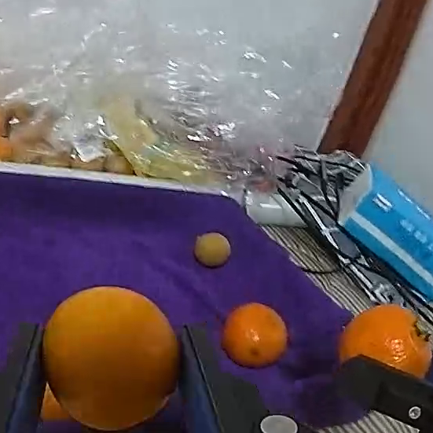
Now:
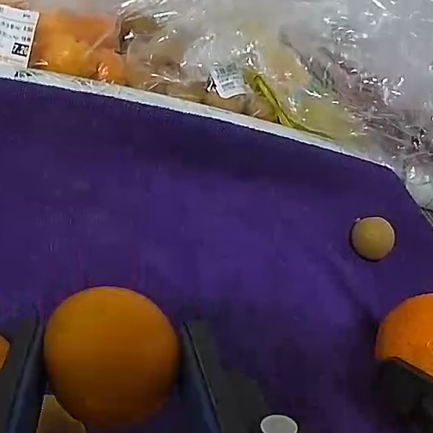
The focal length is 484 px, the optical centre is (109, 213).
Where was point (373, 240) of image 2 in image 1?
[211, 251]
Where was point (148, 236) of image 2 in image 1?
[30, 263]
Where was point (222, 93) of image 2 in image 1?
[83, 158]
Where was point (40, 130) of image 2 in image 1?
out of view
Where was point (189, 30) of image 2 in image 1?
[57, 111]
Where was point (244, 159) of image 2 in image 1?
[101, 204]
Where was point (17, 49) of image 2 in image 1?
out of view
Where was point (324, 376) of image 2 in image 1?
hidden
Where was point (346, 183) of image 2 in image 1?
[189, 212]
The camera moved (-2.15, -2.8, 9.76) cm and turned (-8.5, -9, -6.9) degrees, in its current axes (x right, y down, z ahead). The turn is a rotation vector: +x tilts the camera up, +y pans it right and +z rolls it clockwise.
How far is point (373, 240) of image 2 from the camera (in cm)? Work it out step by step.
Same point in image 1: (211, 251)
Lens distortion: too large to triangulate
Depth ≈ 26.0 cm
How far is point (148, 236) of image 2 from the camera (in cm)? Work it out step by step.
Same point in image 1: (30, 263)
Lens distortion: small
Without the rotation = (30, 263) rotated by (8.5, 9, 6.9) degrees = (106, 186)
Parallax in y = 186 - 236 = -50 px
Pixels from centre = 186 - 213 = -27 px
Depth = (focal length × move down - pixels from centre × move ahead) / parallax = (484 × (-2.8) - (-27) × 9.76) / (-50) = (-1355.2 - (-263.52)) / (-50) = -1091.68 / (-50) = 21.8 cm
